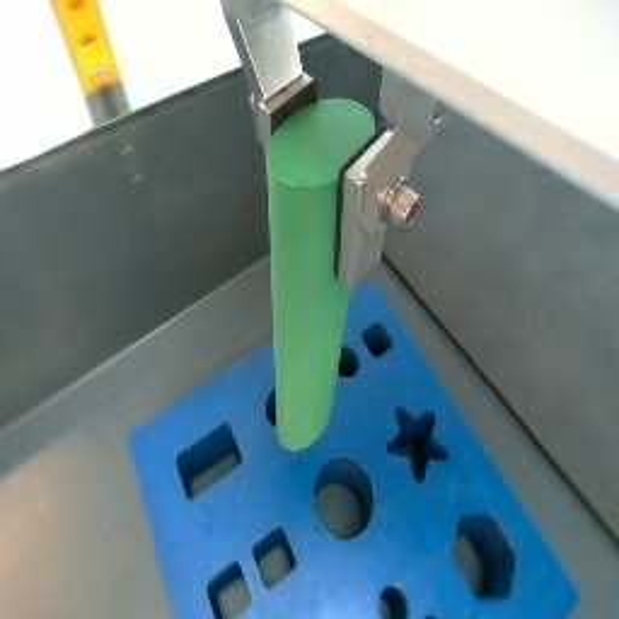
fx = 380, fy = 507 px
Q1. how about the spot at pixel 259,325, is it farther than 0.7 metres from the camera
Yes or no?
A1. no

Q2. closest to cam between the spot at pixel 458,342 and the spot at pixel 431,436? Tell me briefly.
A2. Closer: the spot at pixel 431,436

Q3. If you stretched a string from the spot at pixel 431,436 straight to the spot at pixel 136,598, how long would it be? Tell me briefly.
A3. roughly 0.239 metres

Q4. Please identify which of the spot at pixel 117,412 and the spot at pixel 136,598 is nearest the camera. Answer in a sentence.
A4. The spot at pixel 136,598 is nearer.

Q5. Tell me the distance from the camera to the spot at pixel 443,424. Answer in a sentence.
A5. The spot at pixel 443,424 sits about 0.291 metres away.

